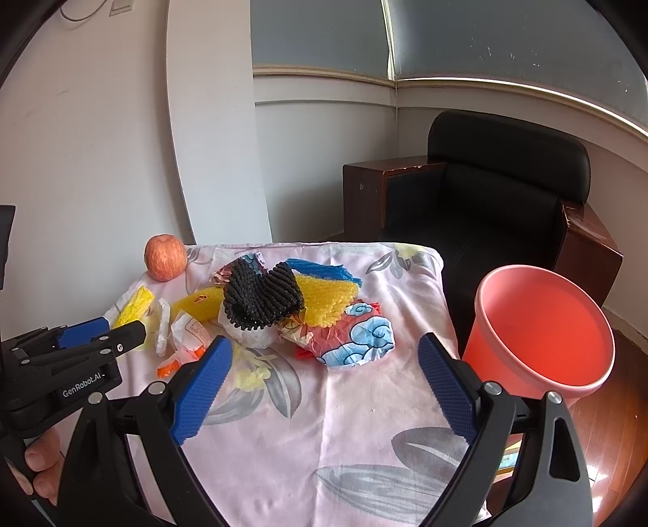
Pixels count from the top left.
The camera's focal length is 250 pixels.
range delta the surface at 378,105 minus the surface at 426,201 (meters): 0.27
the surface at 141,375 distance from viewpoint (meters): 0.21
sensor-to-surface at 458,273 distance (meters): 0.59
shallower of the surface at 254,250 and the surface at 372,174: surface at 254,250
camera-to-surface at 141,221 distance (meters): 0.67
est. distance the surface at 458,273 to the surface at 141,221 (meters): 0.99
